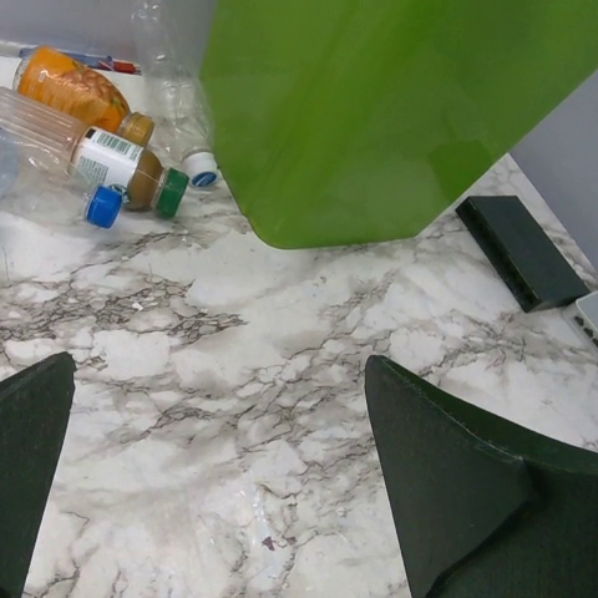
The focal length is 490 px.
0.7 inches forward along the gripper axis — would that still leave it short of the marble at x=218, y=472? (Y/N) Y.
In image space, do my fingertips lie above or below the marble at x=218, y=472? Above.
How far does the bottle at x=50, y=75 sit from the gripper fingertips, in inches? 14.6
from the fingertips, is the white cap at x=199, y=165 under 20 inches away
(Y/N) Y.
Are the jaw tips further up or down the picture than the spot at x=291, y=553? Up.
